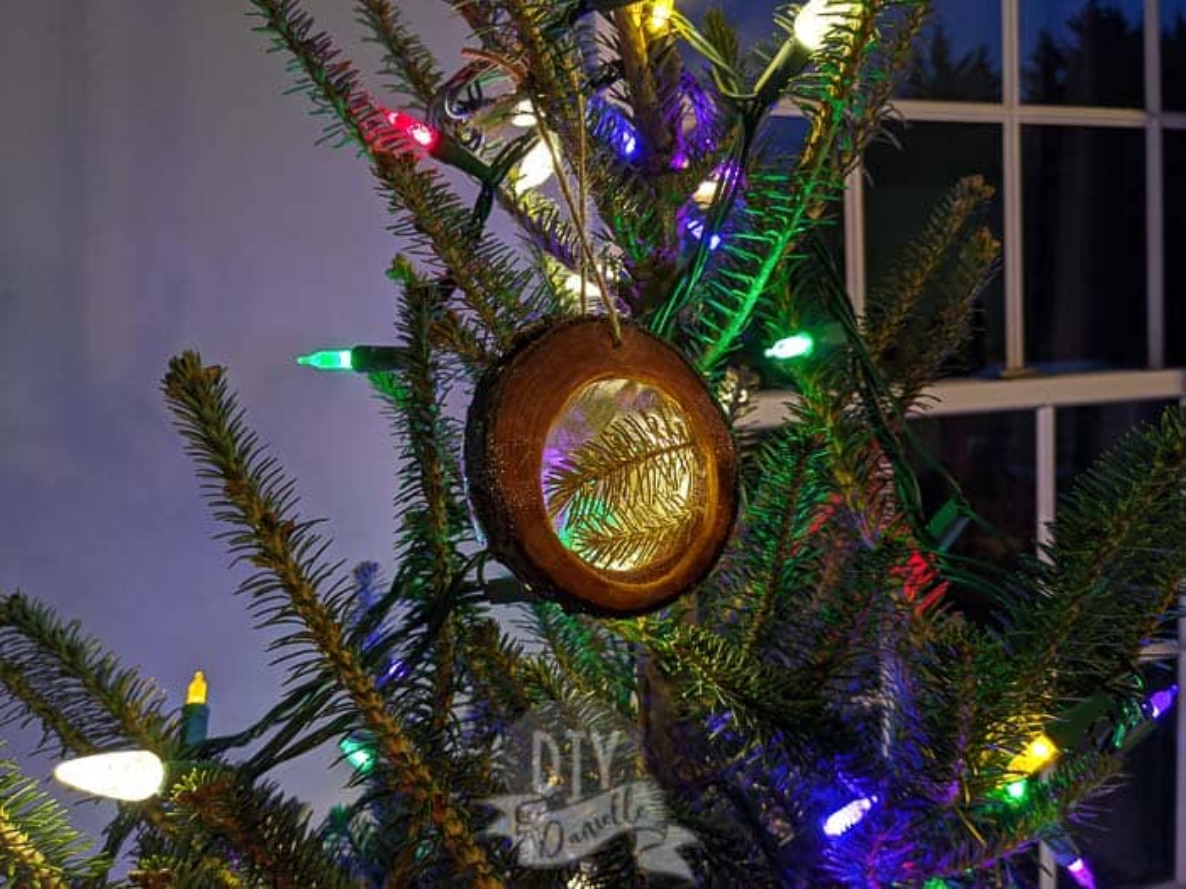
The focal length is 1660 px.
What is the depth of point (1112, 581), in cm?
47.2
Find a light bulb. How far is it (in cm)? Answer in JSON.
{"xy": [116, 774], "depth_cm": 42.3}
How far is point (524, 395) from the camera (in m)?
0.409
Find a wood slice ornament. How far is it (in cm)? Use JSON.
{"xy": [600, 466], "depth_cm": 42.6}
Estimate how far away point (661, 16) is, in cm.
47.5
